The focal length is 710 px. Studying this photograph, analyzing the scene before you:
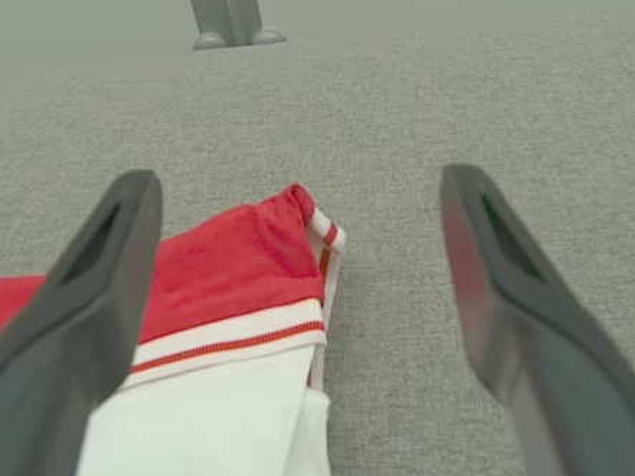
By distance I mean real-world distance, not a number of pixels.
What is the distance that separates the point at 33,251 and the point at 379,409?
175 millimetres

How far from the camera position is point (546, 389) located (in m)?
0.077

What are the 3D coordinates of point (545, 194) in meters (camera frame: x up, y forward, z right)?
(0.020, 0.313, 0.099)

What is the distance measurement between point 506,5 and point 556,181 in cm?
46.9

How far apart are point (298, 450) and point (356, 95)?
0.744ft

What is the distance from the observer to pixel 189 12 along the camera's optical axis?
2.518ft

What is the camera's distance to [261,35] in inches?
30.38

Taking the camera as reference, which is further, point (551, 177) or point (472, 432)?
point (551, 177)

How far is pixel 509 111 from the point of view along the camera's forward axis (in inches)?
14.28

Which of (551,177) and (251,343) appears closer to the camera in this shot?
(251,343)

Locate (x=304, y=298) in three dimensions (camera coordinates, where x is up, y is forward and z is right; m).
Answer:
(-0.020, 0.250, -0.005)

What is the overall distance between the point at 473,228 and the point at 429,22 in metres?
0.699

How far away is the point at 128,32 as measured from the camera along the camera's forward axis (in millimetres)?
787

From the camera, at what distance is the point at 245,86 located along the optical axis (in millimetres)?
417

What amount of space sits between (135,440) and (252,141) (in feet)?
0.592

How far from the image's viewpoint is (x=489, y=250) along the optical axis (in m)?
0.092

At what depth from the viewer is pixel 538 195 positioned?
31.2 cm

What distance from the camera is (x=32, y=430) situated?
70 millimetres

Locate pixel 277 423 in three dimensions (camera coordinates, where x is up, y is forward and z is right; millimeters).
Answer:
(-55, 222, -12)
